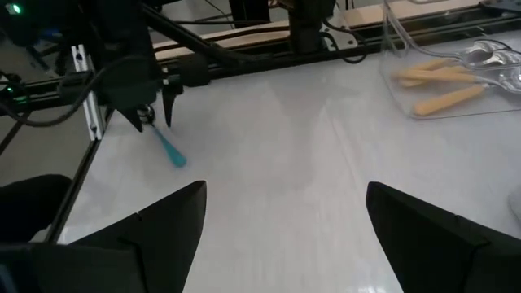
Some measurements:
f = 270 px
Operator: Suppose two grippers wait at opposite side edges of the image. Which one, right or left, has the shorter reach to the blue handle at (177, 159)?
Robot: Left.
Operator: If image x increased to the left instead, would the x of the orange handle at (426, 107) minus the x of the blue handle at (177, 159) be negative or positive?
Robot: Negative.
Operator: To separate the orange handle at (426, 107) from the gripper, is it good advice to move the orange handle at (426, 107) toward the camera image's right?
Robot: Yes.
